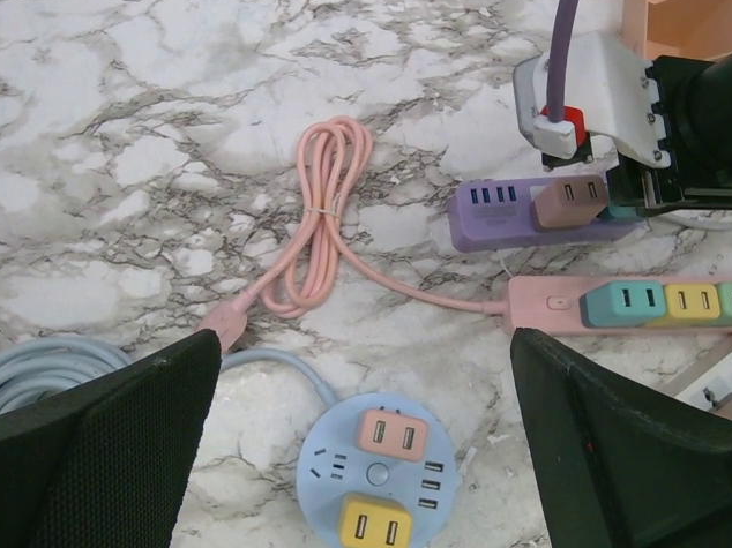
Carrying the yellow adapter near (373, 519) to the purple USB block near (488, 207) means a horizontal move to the right in the frame.
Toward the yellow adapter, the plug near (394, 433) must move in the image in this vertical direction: down.
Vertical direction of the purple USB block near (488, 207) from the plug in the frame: up
